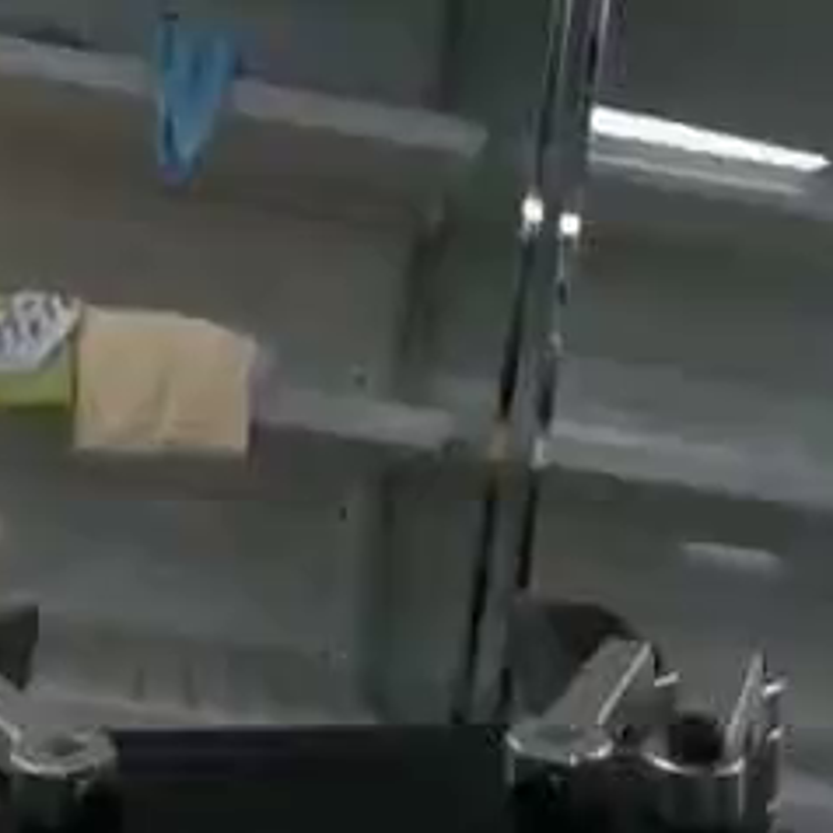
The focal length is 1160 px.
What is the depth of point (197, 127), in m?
1.291
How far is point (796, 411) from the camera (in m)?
1.532
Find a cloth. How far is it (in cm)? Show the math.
Location: (169, 365)
Opposite edges: (77, 380), (251, 388)
Span in pixels = √((251 − 77)² + (388 − 380)²) = 174 px
Actual span ≈ 18.9 cm
Depth = focal length × actual span ÷ span in pixels = 1160 × 18.9 ÷ 174 = 126.0 cm
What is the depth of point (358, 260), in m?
1.666
